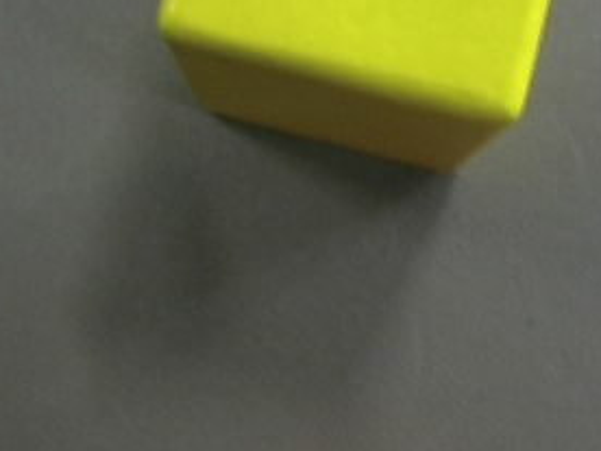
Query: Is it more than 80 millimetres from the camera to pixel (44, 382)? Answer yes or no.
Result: yes
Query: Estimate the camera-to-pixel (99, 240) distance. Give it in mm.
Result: 179
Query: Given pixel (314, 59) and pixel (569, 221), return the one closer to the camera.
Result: pixel (314, 59)
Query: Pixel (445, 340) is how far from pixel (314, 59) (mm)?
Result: 66
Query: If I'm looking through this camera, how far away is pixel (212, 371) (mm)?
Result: 177
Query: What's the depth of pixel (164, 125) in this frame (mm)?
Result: 181
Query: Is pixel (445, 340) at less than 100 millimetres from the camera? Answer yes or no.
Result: no
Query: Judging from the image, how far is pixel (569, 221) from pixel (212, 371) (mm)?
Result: 69
